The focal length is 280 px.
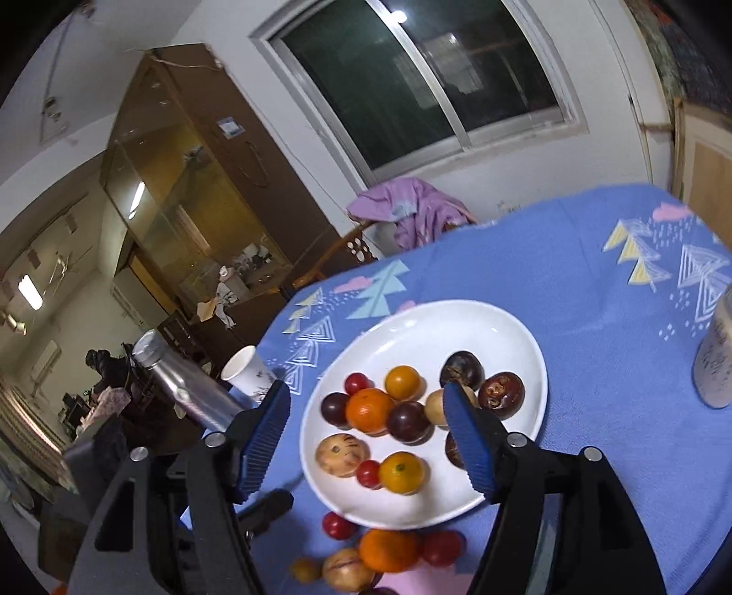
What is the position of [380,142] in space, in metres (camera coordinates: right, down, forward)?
(0.066, -0.863, 1.246)

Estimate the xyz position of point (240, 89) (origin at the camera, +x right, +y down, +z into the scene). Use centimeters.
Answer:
(-66.5, -116.1, 101.2)

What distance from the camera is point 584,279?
0.264m

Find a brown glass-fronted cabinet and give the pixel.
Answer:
(192, 183)

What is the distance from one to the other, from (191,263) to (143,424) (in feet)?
7.736

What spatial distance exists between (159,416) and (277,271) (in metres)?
2.952

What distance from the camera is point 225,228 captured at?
4.101 feet

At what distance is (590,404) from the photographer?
17.5 centimetres

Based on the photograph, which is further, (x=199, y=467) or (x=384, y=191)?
(x=384, y=191)

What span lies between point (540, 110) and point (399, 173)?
31.34 inches

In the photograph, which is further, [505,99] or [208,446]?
[505,99]

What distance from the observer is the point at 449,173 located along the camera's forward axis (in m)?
1.110

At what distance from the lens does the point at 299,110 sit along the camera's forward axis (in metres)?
1.071

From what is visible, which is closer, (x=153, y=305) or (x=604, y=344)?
(x=604, y=344)

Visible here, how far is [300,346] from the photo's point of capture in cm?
50.5

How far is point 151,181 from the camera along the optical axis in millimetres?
1078

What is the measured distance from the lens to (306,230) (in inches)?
51.87

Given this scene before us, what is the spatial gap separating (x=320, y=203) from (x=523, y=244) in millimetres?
1244
